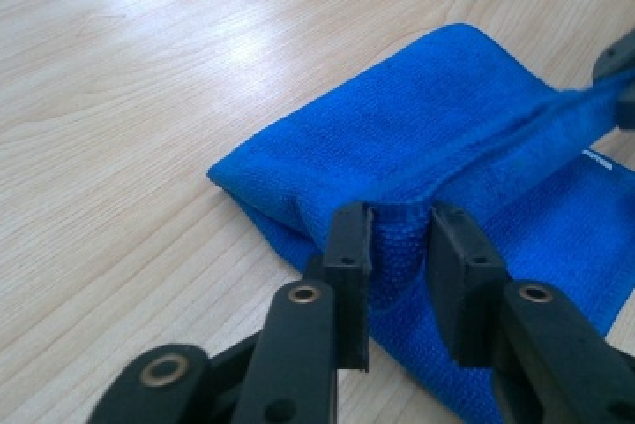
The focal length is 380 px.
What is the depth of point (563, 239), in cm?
16.3
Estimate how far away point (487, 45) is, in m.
0.20
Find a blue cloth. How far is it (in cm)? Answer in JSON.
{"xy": [445, 128], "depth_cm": 18.0}
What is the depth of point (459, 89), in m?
0.19
